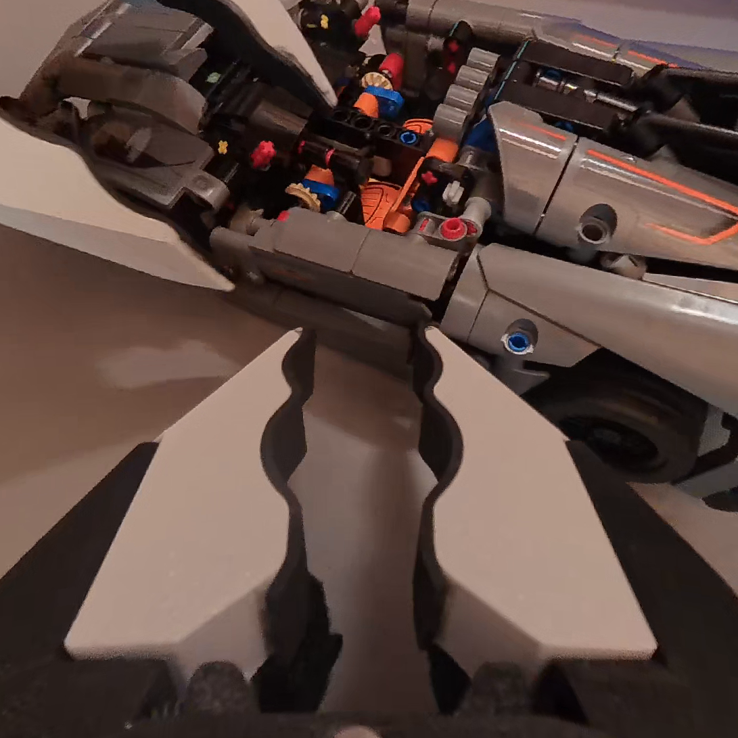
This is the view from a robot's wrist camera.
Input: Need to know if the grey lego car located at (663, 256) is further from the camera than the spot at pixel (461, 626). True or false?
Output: true
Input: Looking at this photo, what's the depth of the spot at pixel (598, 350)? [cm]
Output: 13.5 centimeters
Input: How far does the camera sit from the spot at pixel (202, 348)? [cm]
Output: 18.9 centimeters
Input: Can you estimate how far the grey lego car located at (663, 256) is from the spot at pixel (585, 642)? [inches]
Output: 3.7 inches
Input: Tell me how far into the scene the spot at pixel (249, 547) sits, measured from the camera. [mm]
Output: 73 millimeters
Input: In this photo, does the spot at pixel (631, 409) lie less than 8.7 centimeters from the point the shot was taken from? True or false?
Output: false
